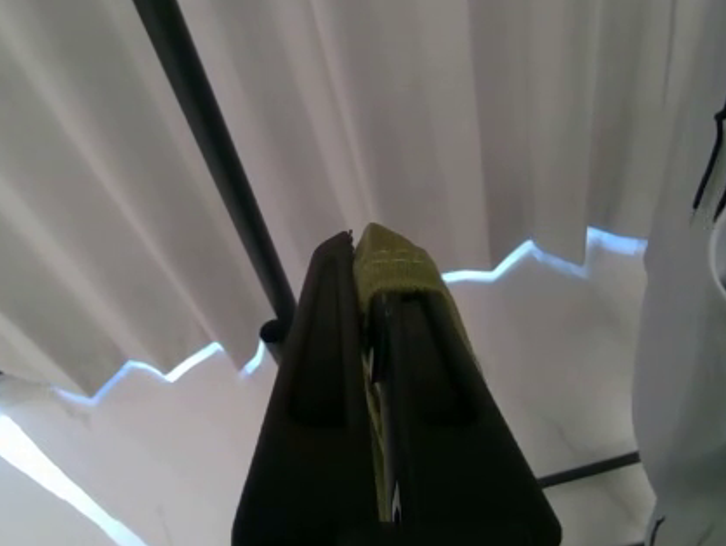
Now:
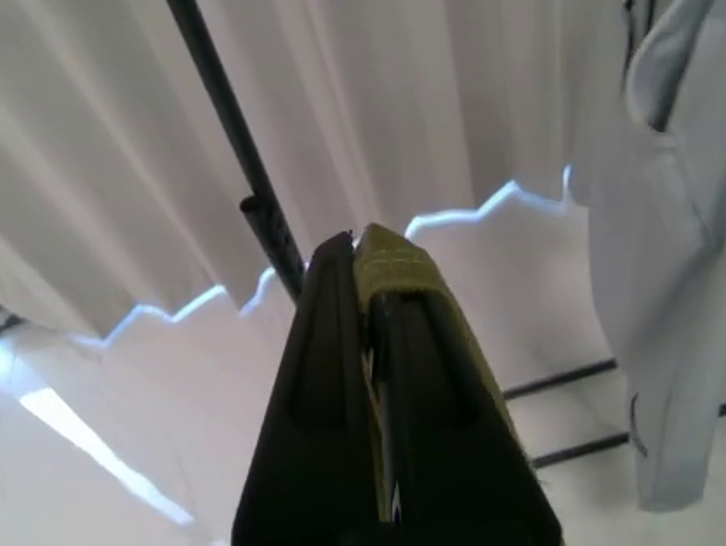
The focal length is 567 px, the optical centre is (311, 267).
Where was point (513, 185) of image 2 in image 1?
[531, 244]
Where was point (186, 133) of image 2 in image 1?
[187, 188]
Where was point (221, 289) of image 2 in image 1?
[218, 347]
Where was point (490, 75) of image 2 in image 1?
[515, 136]
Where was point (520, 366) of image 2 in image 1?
[544, 448]
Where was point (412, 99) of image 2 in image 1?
[430, 159]
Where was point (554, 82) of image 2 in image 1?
[582, 144]
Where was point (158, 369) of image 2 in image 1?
[149, 433]
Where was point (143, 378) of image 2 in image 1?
[132, 442]
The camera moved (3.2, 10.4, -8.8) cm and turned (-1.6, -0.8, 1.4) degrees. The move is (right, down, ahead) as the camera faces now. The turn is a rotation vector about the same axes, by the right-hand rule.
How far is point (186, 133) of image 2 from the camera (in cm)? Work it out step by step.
In image 1: (187, 188)
Lens distortion: small
Without the rotation = (187, 188) rotated by (1.6, 0.8, -1.4) degrees = (193, 175)
Disparity in y = 175 - 133 = 42 px
Pixels from centre = 175 - 267 = -92 px
Depth = (focal length * move down - pixels from centre * move ahead) / disparity = (567 * 10.4 - (-92) * (-8.8)) / 42 = (5896.8 - 809.6) / 42 = 5087.2 / 42 = 121.1 cm
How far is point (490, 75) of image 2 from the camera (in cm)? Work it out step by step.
In image 1: (515, 136)
Lens distortion: small
Without the rotation = (515, 136) rotated by (1.6, 0.8, -1.4) degrees = (522, 113)
Disparity in y = 113 - 75 = 38 px
Pixels from centre = 113 - 267 = -154 px
Depth = (focal length * move down - pixels from centre * move ahead) / disparity = (567 * 10.4 - (-154) * (-8.8)) / 38 = (5896.8 - 1355.2) / 38 = 4541.6 / 38 = 119.5 cm
